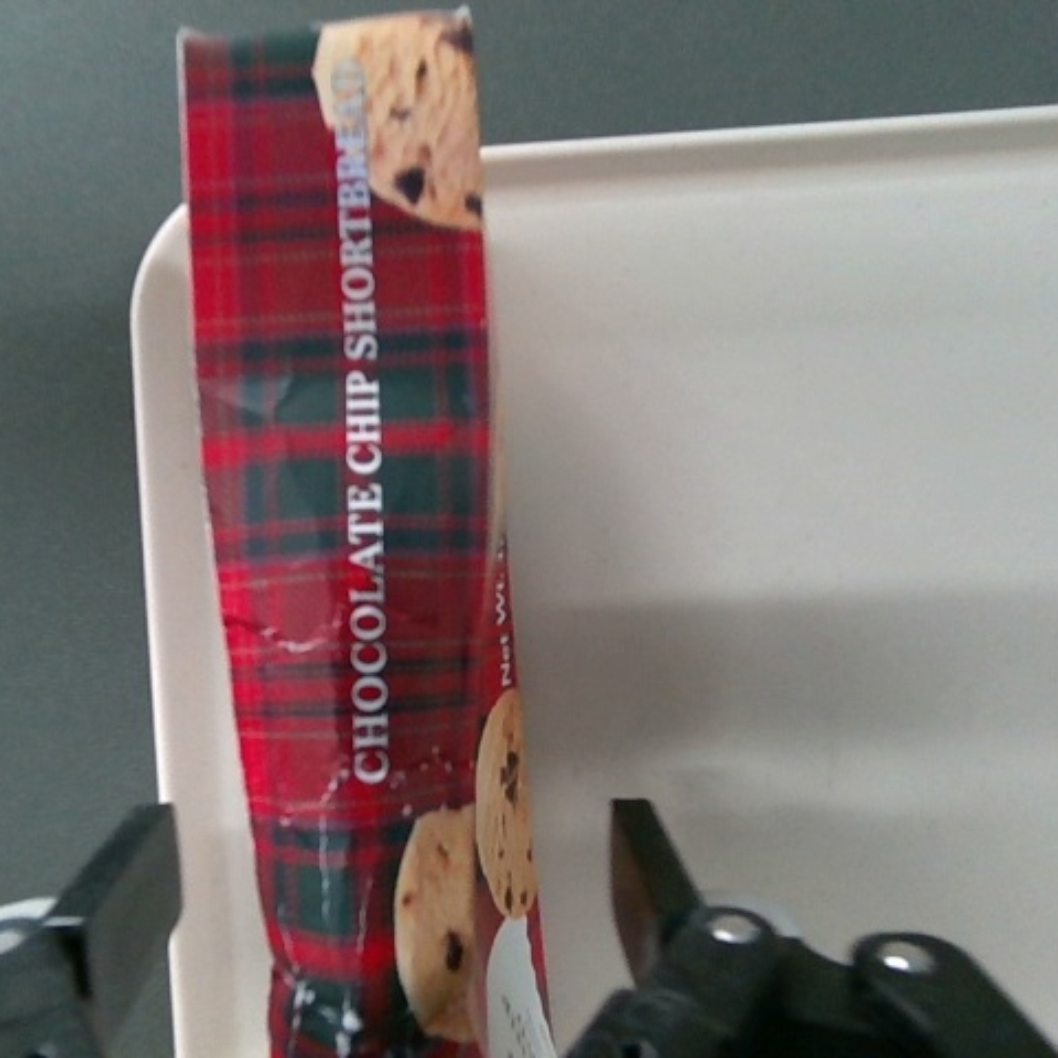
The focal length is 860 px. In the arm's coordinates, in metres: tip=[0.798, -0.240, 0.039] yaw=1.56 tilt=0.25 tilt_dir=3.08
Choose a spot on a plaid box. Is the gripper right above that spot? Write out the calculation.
Plaid box: at (344, 552)
Where the gripper would land: (385, 814)
Offset right in the picture ~ -0.001 m
Offset up in the picture ~ 0.046 m
Picture right, in the arm's axes = (cos(yaw), sin(yaw)) = (cos(1.56), sin(1.56)) = (0.011, 1.000)
Picture up, in the arm's axes = (-sin(yaw), cos(yaw)) = (-1.000, 0.011)
Move = offset right * picture right + offset up * picture up = -0.001 * (0.011, 1.000) + 0.046 * (-1.000, 0.011) = (-0.046, 0.000) m
Goal = tip + move = (0.798, -0.240) + (-0.046, 0.000) = (0.752, -0.240) m
Length of the move = sqrt((-0.046)**2 + 0.000**2) = 0.046 m
Lined up (within 0.02 m)? 0.046 >= 0.02, so no
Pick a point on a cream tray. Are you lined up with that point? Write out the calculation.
Cream tray: at (840, 441)
Where the gripper would land: (385, 814)
Offset right in the picture ~ 0.101 m
Offset up in the picture ~ 0.075 m
Picture right, in the arm's axes = (cos(yaw), sin(yaw)) = (cos(1.56), sin(1.56)) = (0.011, 1.000)
Picture up, in the arm's axes = (-sin(yaw), cos(yaw)) = (-1.000, 0.011)
Move = offset right * picture right + offset up * picture up = 0.101 * (0.011, 1.000) + 0.075 * (-1.000, 0.011) = (-0.074, 0.102) m
Goal = tip + move = (0.798, -0.240) + (-0.074, 0.102) = (0.724, -0.138) m
Length of the move = sqrt((-0.074)**2 + 0.102**2) = 0.126 m
Lined up (within 0.02 m)? 0.126 >= 0.02, so no
